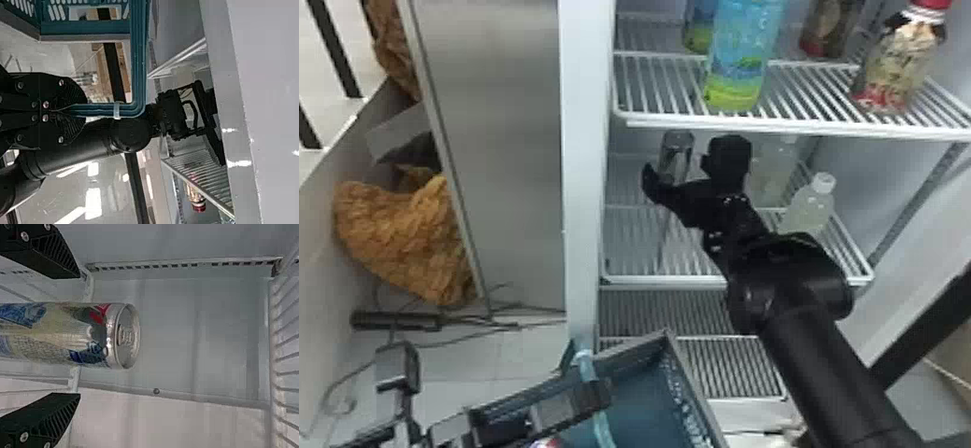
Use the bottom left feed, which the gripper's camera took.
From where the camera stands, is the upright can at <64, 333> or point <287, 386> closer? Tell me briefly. The upright can at <64, 333>, it seems.
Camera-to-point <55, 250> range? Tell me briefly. It's about 0.144 m away.
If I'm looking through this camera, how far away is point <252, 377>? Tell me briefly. About 0.275 m from the camera.
